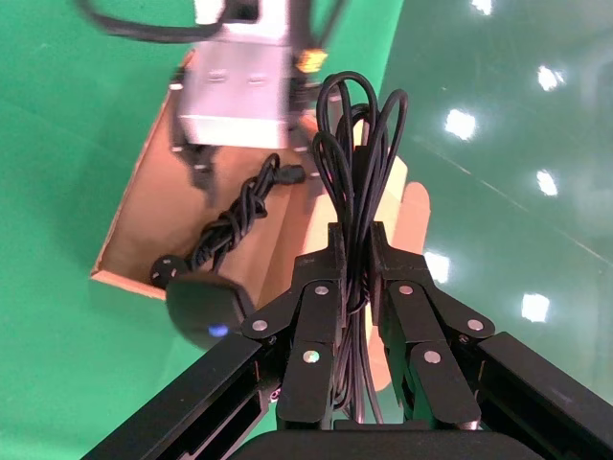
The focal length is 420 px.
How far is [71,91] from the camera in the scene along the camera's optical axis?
0.394 m

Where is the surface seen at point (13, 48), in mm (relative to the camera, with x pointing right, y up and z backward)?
(-251, 156, -375)

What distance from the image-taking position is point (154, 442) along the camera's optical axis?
7.1 cm

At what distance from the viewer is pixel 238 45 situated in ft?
0.881

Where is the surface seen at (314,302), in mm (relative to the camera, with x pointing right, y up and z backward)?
(2, -19, -107)

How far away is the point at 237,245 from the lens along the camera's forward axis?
1.418ft

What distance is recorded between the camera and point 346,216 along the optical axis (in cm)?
14.5

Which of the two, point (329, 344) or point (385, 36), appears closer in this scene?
point (329, 344)

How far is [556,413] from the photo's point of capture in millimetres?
74

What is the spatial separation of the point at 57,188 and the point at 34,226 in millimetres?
38

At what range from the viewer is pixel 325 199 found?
1.480ft

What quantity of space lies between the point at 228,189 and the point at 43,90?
18.4 cm

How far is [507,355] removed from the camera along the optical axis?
0.087 m

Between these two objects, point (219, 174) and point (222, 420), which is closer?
point (222, 420)

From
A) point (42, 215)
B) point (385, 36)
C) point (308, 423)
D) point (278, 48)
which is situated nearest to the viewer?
point (308, 423)

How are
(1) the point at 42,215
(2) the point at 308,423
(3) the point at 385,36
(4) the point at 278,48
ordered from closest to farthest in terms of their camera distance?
(2) the point at 308,423
(4) the point at 278,48
(1) the point at 42,215
(3) the point at 385,36

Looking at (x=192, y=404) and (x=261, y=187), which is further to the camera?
(x=261, y=187)

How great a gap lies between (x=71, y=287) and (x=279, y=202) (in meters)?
0.221

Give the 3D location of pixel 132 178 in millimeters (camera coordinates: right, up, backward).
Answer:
(-164, 48, -405)

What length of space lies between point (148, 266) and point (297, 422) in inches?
14.49

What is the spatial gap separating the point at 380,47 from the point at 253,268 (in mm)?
378

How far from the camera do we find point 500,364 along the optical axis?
0.282ft

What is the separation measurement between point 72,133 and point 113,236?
99 mm
